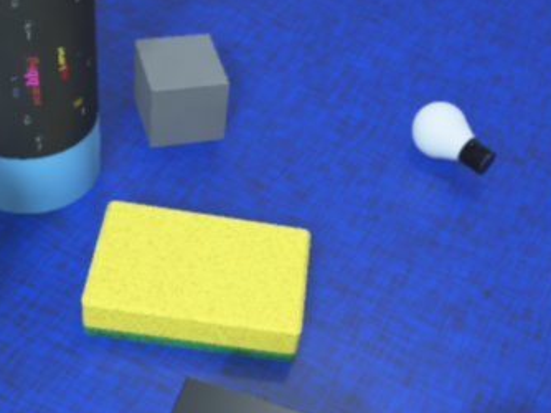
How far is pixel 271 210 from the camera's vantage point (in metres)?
0.558

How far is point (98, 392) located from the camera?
1.529 ft

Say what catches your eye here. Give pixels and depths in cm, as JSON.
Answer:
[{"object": "sponge", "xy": [197, 281], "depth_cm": 48.3}, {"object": "cube", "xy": [180, 90], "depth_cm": 55.3}]

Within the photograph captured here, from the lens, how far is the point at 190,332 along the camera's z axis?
1.566 ft

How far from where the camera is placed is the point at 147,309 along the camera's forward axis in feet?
1.539

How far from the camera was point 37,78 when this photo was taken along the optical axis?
47.2cm

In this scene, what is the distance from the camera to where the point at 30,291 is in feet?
1.644
